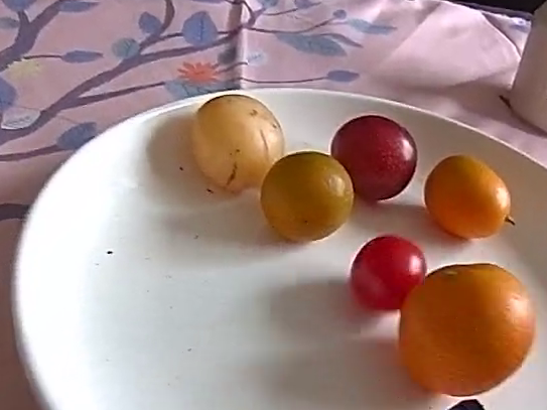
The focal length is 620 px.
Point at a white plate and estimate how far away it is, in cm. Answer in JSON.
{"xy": [201, 360], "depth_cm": 20.4}
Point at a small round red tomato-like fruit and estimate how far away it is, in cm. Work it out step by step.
Location: (387, 264)
Edges: (360, 304), (410, 241)
Apparent span = sqrt((410 - 360)^2 + (304 - 241)^2) = 80 px
True span: about 3.0 cm
Depth = focal length * true span / apparent span = 620 * 3.0 / 80 = 23.2 cm
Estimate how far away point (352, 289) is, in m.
0.225
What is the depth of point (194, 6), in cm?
44.4
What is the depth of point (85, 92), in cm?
35.6
